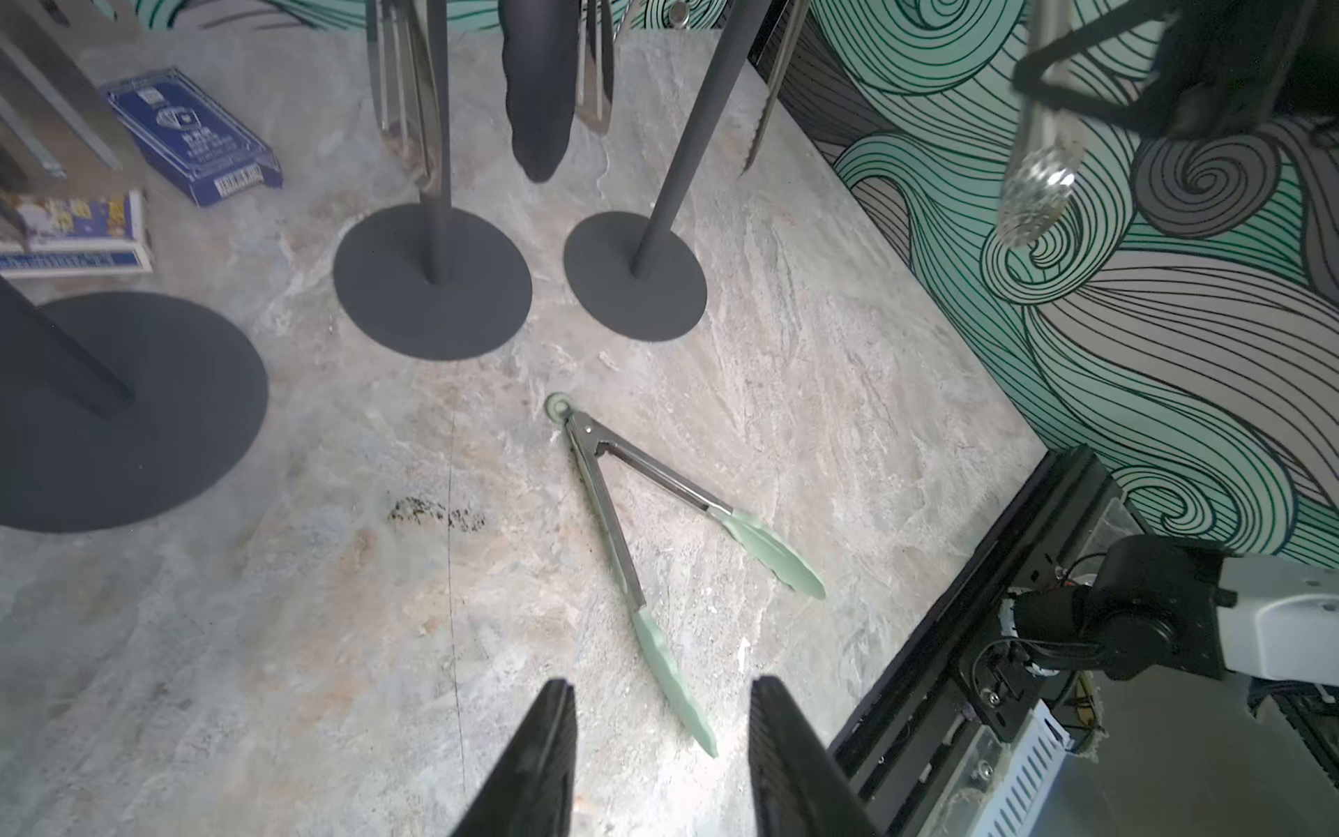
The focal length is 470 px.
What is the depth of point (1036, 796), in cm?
38.4
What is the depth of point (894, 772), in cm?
35.0
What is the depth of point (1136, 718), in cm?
45.6
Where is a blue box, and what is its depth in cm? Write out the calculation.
Location: (202, 149)
Edge pixels: (160, 173), (218, 104)
Size in pixels = √((218 - 160)² + (173 - 104)²) = 90 px
Real size ≈ 6.4 cm
Distance from the camera = focal length × real size / size in pixels = 470 × 6.4 / 90 = 33.4 cm
